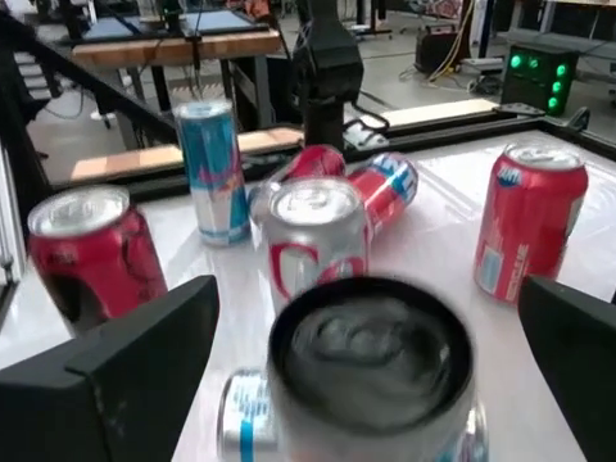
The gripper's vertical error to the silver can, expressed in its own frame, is 1.6 centimetres down.
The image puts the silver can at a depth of 11.0 centimetres.
